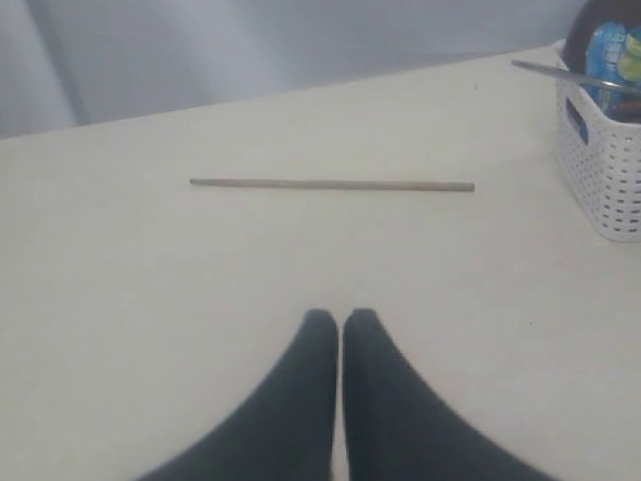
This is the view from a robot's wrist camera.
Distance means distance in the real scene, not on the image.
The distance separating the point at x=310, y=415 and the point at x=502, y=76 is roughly 58 centimeters.
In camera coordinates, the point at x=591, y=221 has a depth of 39 centimeters.
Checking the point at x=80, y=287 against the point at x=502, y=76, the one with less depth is the point at x=80, y=287.
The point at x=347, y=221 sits 44 centimeters from the camera.
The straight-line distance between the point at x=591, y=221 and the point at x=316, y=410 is 36 centimeters.
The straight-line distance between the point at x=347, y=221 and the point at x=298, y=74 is 33 centimeters.
